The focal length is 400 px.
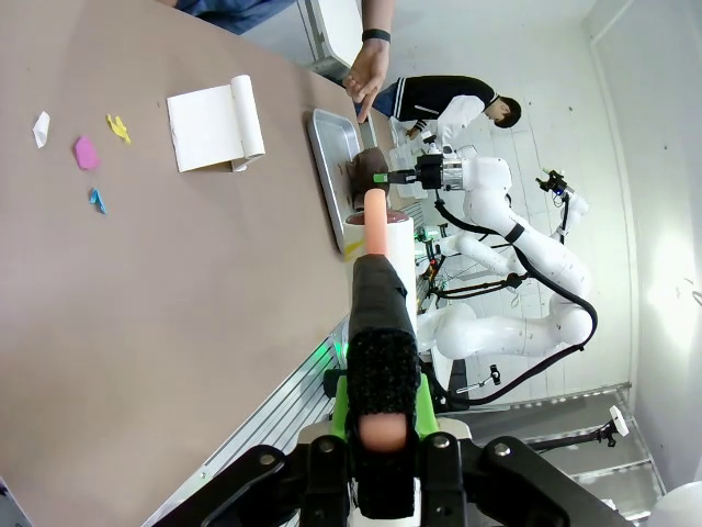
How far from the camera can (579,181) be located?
324.6 centimetres

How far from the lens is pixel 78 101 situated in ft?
1.034

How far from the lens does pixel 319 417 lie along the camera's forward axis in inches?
38.49

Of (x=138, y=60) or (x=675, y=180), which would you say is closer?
(x=138, y=60)

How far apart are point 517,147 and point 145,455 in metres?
3.735

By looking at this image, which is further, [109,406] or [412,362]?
[109,406]

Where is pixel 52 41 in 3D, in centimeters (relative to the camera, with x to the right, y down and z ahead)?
(-30.7, -23.4, 27.4)

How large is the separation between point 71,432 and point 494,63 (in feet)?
12.916

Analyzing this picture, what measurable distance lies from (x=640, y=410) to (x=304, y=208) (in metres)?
4.246

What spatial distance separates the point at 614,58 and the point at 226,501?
3859 millimetres

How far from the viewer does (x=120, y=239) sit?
1.189 feet

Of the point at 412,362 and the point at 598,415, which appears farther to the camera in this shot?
the point at 598,415

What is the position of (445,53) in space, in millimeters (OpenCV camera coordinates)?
(895, -2055, 3339)

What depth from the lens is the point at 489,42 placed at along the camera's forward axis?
317.5cm

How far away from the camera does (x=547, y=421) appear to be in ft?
11.717

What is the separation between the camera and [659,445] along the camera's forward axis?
2.664 meters

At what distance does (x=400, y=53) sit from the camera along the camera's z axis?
3.466m

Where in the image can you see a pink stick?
[375, 214]
